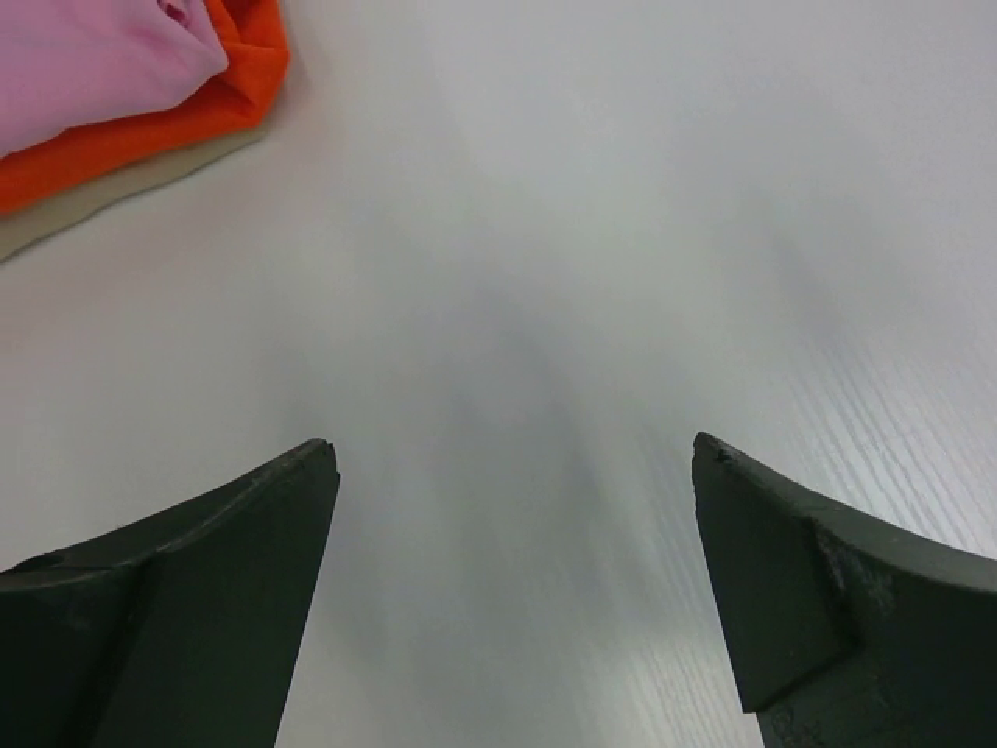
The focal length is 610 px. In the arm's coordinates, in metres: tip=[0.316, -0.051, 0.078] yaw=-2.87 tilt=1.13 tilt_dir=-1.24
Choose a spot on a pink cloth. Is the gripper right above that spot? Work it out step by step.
Pink cloth: pixel (81, 61)
Where the gripper would land: (534, 476)
Offset right in the image ≈ -0.144 m
Offset up in the image ≈ 0.134 m
Image right, in the arm's axes = (cos(yaw), sin(yaw)) = (cos(-2.87), sin(-2.87)) = (-0.963, -0.268)
Image up, in the arm's axes = (-sin(yaw), cos(yaw)) = (0.268, -0.963)
Move = offset right × image right + offset up × image up = -0.144 × (-0.963, -0.268) + 0.134 × (0.268, -0.963) = (0.175, -0.090) m
New position = tip + move = (0.316, -0.051) + (0.175, -0.090) = (0.491, -0.141) m
Length of the move = √(0.175² + (-0.090)²) = 0.197 m
Lined up (within 0.02 m)? 0.197 ≥ 0.02, so no
